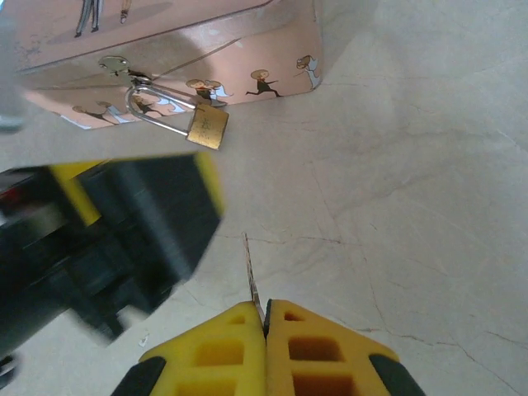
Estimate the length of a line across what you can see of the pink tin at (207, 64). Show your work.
Physical span ~ 21.4 cm
Edges: (18, 64), (321, 64)
Span in the image = 321 - 18 = 303 px
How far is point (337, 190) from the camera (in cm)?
21.4
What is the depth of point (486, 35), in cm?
20.4
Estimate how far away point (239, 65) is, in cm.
20.8
